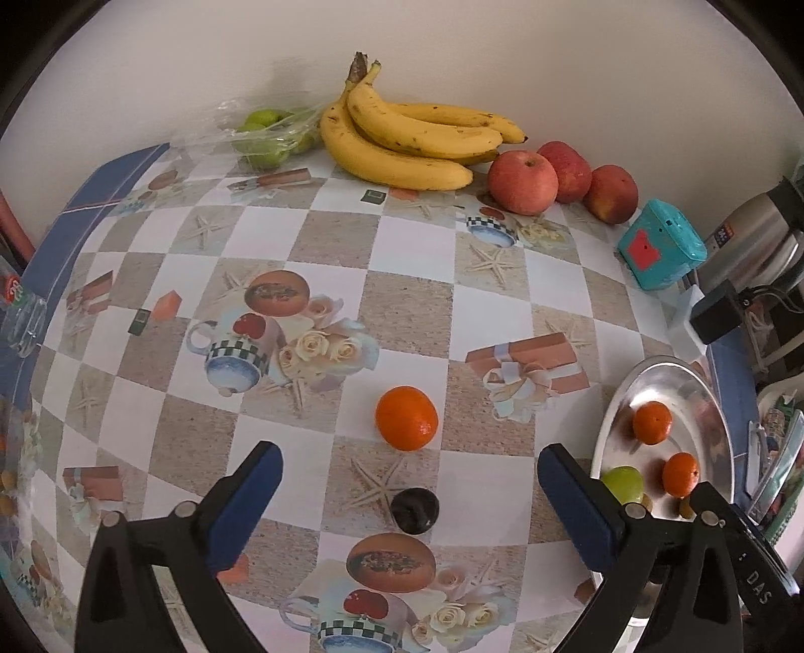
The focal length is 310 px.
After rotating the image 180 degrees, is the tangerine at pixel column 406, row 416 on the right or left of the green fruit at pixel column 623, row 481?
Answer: right
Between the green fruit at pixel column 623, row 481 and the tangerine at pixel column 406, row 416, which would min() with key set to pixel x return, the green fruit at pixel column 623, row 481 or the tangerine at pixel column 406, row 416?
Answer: the tangerine
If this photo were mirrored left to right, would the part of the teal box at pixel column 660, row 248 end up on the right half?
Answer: no
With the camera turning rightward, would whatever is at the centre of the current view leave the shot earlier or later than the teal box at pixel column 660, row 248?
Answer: earlier
